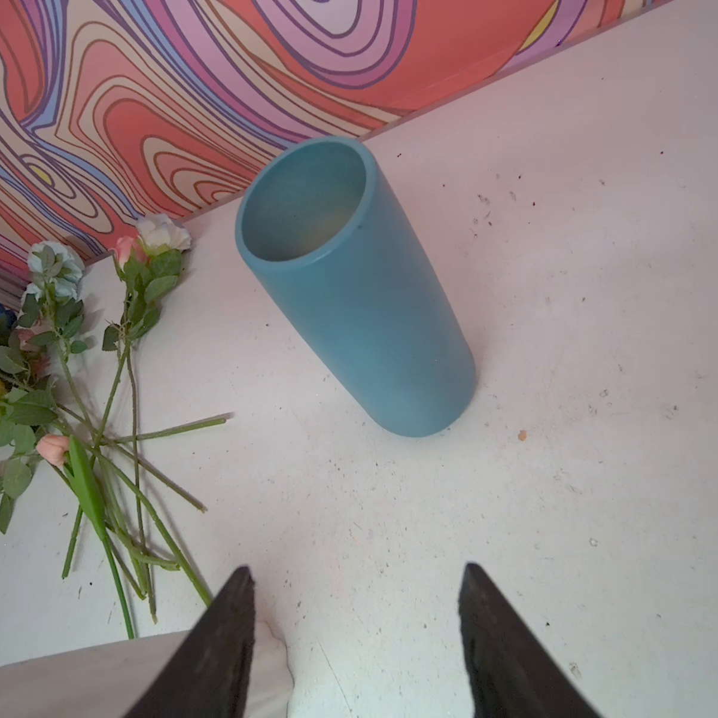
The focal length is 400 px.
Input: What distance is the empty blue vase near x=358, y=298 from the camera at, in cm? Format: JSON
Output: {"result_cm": 18.5}
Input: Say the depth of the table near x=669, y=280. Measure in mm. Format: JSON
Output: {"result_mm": 309}
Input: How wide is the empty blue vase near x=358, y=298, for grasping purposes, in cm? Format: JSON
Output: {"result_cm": 7.6}
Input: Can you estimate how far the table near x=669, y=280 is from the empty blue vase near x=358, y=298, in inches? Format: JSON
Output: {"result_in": 10.7}
